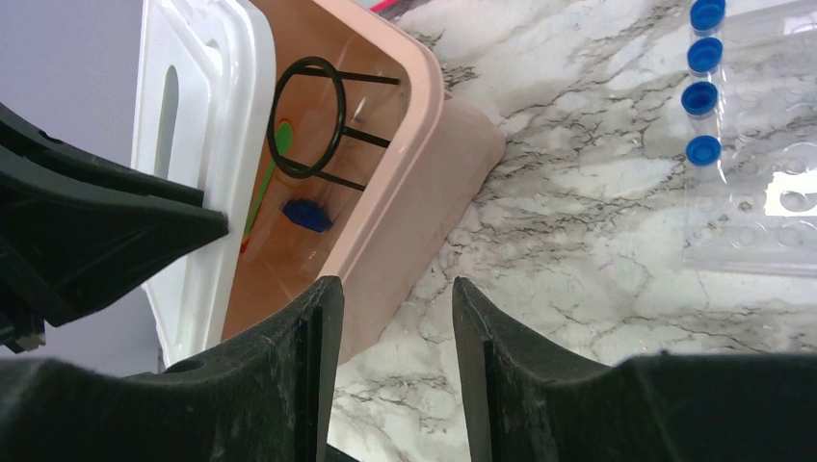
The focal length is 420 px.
Approach-axis distance from fingertips to the blue cap at column 704, row 146, please. Reply in plain English.
I'd say 6.4 centimeters.
Q: lateral offset of the lid at column 205, row 86 from the end effector's fingertips. Reply in plain English.
Roughly 10.5 centimeters left for the lid at column 205, row 86.
In which lateral direction, left or right, does the blue cap at column 704, row 146 sit relative to the gripper? Reply in plain English.
It's right for the blue cap at column 704, row 146.
Along the gripper's pointing direction, how far is the fingertip plane from the lid at column 205, row 86? Reply in plain English.
The lid at column 205, row 86: 12.3 centimeters.
